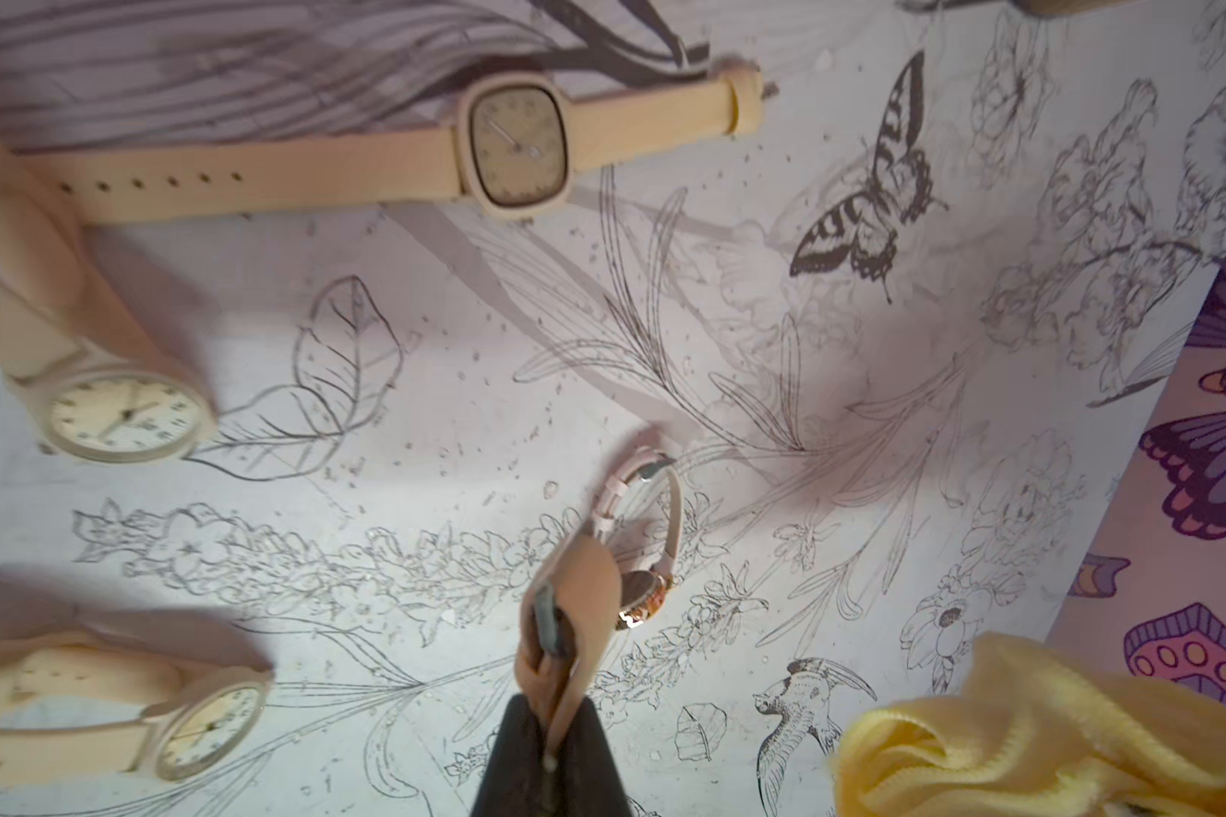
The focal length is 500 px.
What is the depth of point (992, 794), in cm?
14.0
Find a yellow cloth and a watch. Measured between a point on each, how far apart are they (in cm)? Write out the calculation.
Yellow cloth: pixel (978, 777), depth ~ 14.0 cm
Watch: pixel (200, 699), depth ~ 13.7 cm
Offset in the image plane ~ 21.6 cm
Depth offset = 14.0 - 13.7 = 0.3 cm
Total distance = sqrt(offset in the image plane**2 + depth offset**2) = sqrt(21.6**2 + 0.3**2) = 21.6 cm
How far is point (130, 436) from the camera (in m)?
0.123
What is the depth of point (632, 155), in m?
0.159
